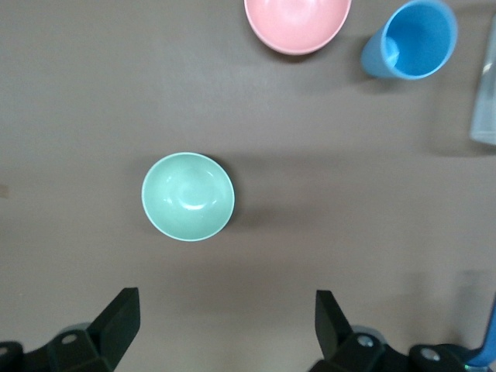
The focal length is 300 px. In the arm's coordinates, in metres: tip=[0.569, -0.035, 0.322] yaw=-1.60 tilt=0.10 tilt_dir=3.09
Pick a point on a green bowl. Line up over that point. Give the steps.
Green bowl: pixel (187, 195)
Spot straight below the gripper: (241, 180)
Offset right in the image ≈ -0.086 m
Offset up in the image ≈ -0.023 m
Image right, in the arm's axes = (cos(yaw), sin(yaw)) = (cos(-1.60), sin(-1.60)) = (-0.029, -1.000)
Image up, in the arm's axes = (-sin(yaw), cos(yaw)) = (1.000, -0.029)
Move = offset right · image right + offset up · image up = -0.086 · (-0.029, -1.000) + (-0.023) · (1.000, -0.029) = (-0.021, 0.087) m
New position = tip + move = (0.569, -0.035) + (-0.021, 0.087) = (0.548, 0.052) m
Length of the move = √((-0.021)² + 0.087²) = 0.089 m
Already lined up (within 0.02 m)? 0.089 ≥ 0.02, so no
